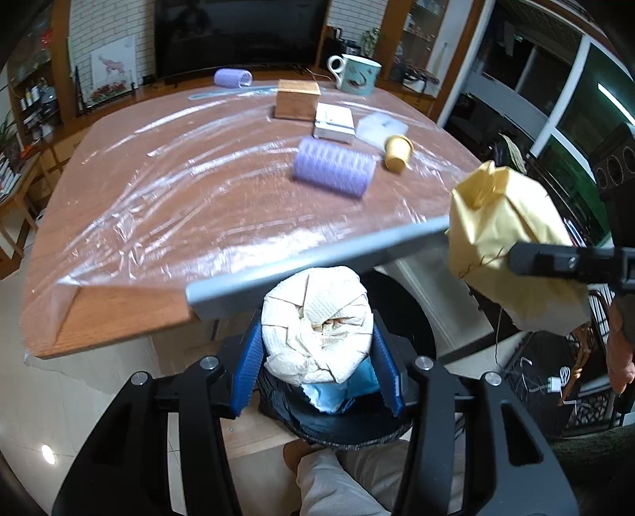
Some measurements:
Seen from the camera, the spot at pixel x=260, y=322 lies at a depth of 4 inches.
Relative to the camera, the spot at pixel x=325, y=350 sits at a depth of 4 inches.
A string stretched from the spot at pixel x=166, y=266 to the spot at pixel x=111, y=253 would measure 2 inches.
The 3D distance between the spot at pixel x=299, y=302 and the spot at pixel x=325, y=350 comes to 1 inch.
